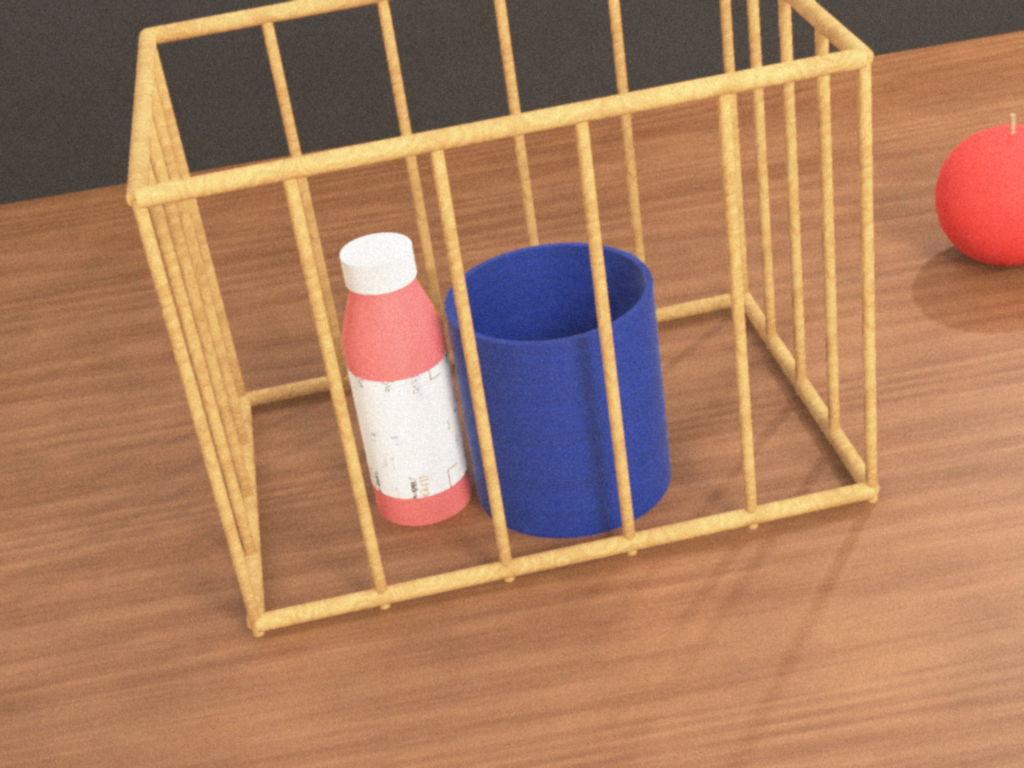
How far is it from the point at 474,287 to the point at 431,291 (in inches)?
3.94

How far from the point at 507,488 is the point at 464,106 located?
25.13 inches

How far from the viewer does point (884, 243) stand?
87.1 cm

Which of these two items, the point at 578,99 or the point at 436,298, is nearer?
the point at 436,298

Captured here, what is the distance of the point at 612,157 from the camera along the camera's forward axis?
101.7 cm

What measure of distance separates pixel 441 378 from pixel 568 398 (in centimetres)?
6.2

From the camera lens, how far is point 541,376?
641mm

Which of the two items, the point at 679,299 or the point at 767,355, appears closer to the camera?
the point at 767,355

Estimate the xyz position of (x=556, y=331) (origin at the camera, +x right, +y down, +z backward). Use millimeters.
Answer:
(20, -24, -728)

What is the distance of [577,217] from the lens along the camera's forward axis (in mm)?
949

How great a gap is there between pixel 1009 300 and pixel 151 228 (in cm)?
44.9

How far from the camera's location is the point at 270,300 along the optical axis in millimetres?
911

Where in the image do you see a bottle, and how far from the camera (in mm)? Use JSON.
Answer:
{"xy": [402, 384], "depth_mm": 668}

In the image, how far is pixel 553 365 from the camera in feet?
2.094

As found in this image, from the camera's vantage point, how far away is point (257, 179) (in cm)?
55.5

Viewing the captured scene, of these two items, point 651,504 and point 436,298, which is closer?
point 651,504

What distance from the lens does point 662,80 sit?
4.165 feet

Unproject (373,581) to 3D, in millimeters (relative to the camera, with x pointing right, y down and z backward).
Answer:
(-57, 81, -654)
